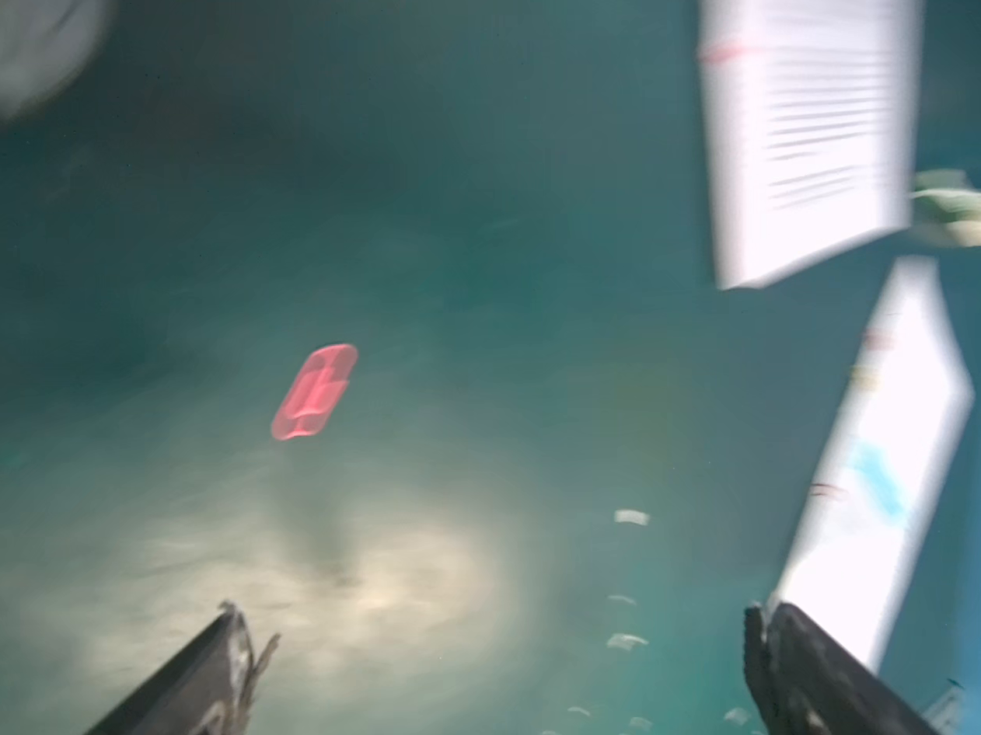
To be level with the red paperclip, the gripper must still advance 7.6 cm.
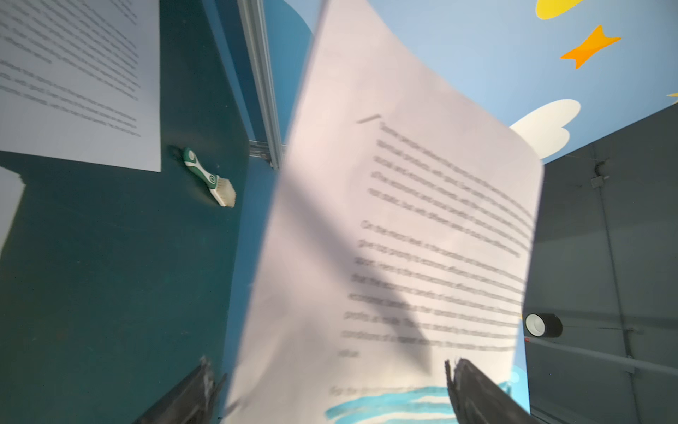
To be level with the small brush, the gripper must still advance 34.3 cm.
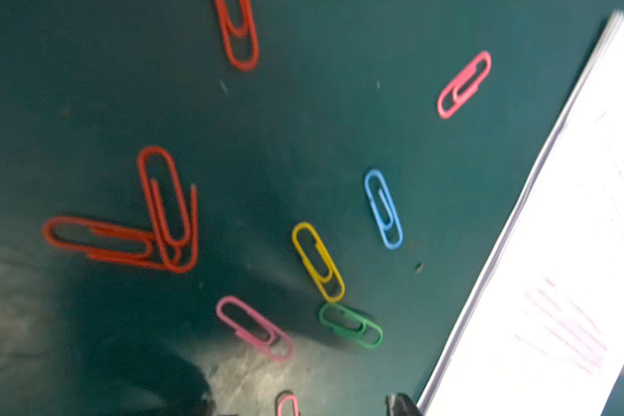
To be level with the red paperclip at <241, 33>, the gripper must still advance 2.6 cm.
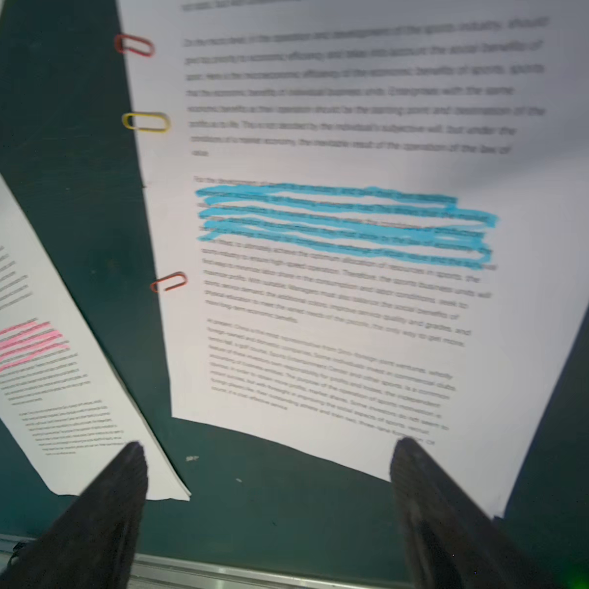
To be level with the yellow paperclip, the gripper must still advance 12.6 cm.
